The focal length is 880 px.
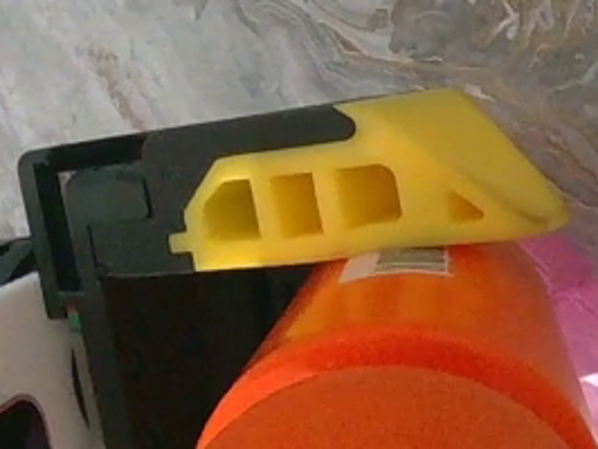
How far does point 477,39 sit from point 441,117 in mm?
116

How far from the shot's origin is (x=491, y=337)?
100mm

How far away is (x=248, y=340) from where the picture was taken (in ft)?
0.628

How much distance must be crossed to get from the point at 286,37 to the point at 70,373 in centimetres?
17.6

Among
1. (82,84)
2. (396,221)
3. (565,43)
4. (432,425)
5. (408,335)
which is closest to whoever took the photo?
(432,425)

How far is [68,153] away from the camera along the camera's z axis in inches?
6.96

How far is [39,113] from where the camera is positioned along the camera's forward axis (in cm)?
49.3

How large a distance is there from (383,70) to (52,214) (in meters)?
0.143

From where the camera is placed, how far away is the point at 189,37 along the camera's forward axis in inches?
14.52

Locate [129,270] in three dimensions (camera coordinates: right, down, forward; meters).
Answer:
(-0.031, 0.008, 0.163)

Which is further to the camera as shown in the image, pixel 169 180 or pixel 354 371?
pixel 169 180

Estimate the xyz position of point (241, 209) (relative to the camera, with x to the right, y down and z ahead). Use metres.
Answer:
(-0.010, -0.003, 0.155)

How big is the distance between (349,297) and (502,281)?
2.7 centimetres

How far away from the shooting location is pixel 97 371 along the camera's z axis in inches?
6.79

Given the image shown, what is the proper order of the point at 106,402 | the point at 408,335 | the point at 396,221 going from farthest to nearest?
1. the point at 106,402
2. the point at 396,221
3. the point at 408,335

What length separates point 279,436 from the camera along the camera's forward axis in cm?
8.0

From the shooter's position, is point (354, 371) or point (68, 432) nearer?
point (354, 371)

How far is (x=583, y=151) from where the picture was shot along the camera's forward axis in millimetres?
236

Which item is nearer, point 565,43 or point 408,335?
point 408,335

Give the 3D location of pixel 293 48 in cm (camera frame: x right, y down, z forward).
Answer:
(-0.2, -6.5, 32.1)

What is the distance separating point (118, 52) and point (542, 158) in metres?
0.237

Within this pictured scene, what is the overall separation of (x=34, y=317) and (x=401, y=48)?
15.2 centimetres

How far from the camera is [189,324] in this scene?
18.1cm
